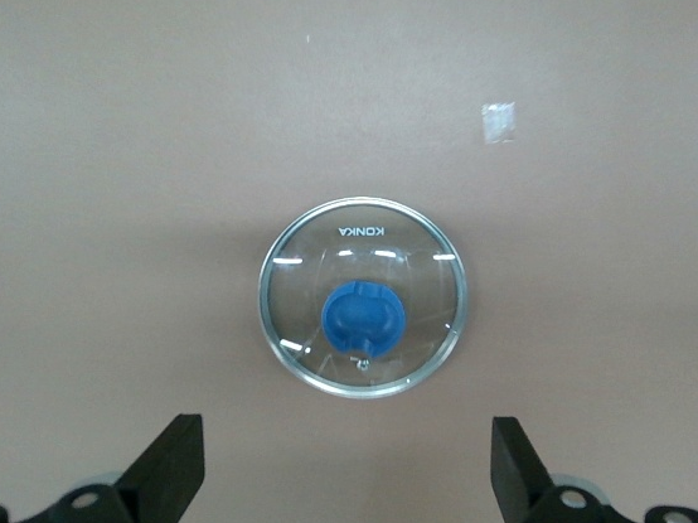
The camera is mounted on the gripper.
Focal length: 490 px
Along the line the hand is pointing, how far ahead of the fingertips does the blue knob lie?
203 millimetres
